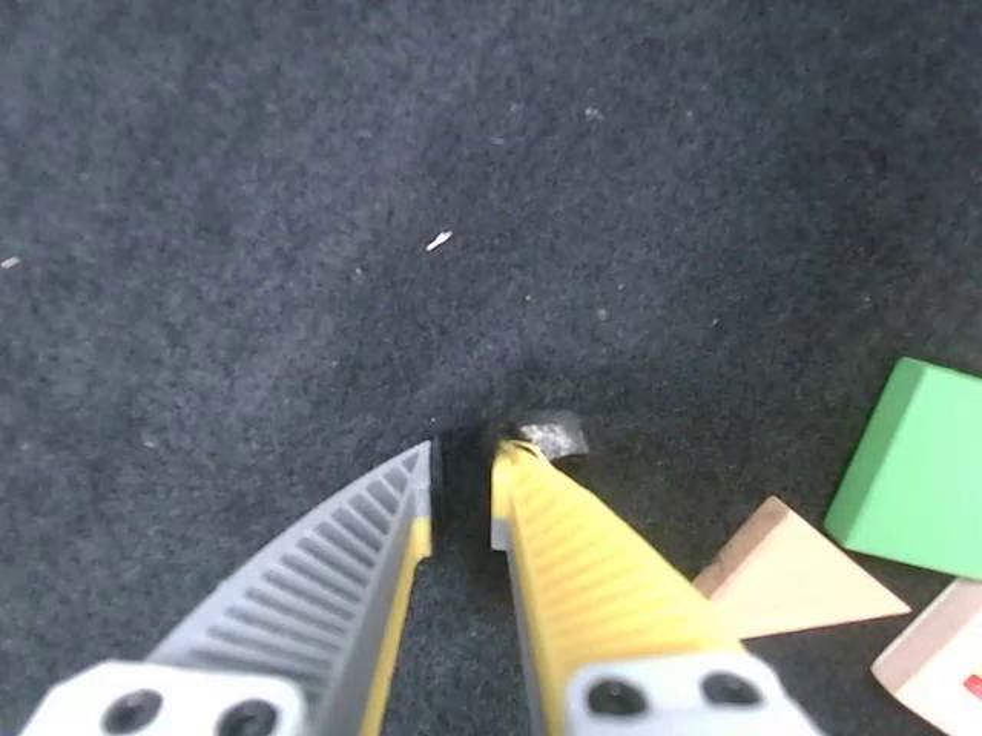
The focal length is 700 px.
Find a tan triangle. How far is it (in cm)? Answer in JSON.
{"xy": [789, 575], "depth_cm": 12.8}
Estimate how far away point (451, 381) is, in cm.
12.1
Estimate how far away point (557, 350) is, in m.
0.121
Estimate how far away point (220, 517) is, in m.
0.125
